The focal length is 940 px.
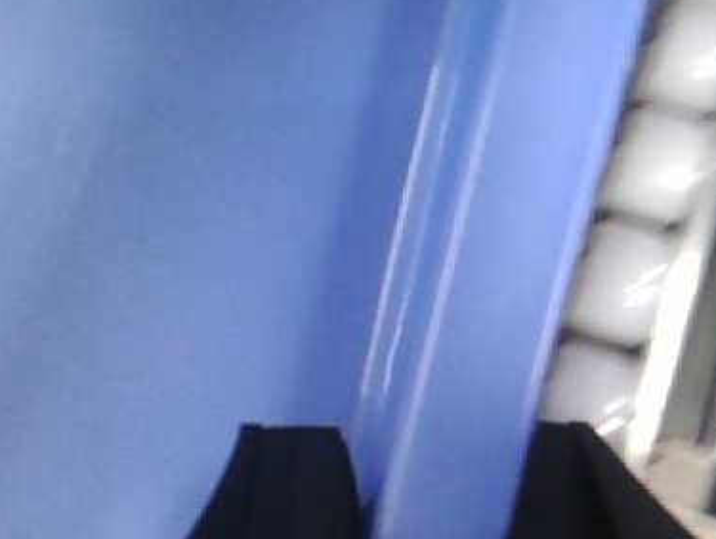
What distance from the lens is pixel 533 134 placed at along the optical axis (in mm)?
104

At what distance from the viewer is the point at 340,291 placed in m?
0.201

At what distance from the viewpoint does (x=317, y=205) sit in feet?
0.678

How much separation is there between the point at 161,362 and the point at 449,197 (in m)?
0.115

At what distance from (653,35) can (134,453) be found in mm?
188

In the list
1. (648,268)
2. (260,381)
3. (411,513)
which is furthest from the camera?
(648,268)

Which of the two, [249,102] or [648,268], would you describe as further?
[648,268]

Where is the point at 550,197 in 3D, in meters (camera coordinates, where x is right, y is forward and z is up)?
(0.022, 0.104, 0.008)

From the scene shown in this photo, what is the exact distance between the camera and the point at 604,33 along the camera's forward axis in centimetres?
10.5

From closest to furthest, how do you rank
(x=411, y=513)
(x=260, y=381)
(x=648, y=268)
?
(x=411, y=513) < (x=260, y=381) < (x=648, y=268)

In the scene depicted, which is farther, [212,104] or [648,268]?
[648,268]

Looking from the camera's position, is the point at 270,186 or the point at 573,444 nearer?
the point at 573,444

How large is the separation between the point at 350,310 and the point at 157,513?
0.192ft

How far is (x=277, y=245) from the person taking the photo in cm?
20.5

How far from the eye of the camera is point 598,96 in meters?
0.105

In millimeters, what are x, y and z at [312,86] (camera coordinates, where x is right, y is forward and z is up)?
(-10, 212, 41)

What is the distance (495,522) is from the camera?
0.098 meters

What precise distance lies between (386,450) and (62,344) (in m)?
0.122

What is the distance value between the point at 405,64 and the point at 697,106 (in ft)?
0.347

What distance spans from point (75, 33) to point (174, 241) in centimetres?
5.2

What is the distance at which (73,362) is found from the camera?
0.206 metres

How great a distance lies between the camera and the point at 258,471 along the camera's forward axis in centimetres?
10.1

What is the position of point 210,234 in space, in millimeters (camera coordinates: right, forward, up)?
(-32, 207, 8)
